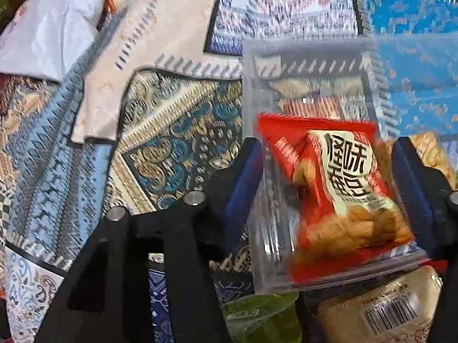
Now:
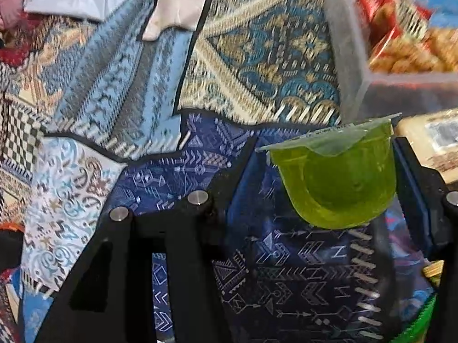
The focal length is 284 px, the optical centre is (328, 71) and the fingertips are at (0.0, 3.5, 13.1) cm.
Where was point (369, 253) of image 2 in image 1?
out of view
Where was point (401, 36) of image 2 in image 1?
[326, 213]
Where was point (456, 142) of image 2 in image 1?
[400, 323]
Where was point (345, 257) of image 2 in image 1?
out of view
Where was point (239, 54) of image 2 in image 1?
[158, 175]
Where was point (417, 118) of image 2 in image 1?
[348, 303]
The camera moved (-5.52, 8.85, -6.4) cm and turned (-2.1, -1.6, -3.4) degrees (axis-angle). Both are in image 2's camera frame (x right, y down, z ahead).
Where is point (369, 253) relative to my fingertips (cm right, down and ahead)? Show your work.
Match in image 1: out of view, so can't triangulate
Estimated depth ≈ 15.0 cm
Right of the camera ≈ 2.5 cm
Down from the camera ≈ 11.4 cm
From the fingertips = (right, down, depth) - fingertips = (2.5, 11.4, 15.0) - (0.0, 3.5, 13.1) = (2.5, 7.9, 1.9) cm
Would the fingertips close on that exact spot? no
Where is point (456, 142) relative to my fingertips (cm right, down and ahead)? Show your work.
Match in image 1: (400, 323)
Lens distortion: too large to triangulate
Estimated depth ≈ 17.8 cm
Right of the camera ≈ 8.8 cm
Down from the camera ≈ 4.9 cm
From the fingertips = (right, down, depth) - fingertips = (8.8, 4.9, 17.8) - (0.0, 3.5, 13.1) = (8.8, 1.4, 4.7) cm
Would the fingertips close on that exact spot? no
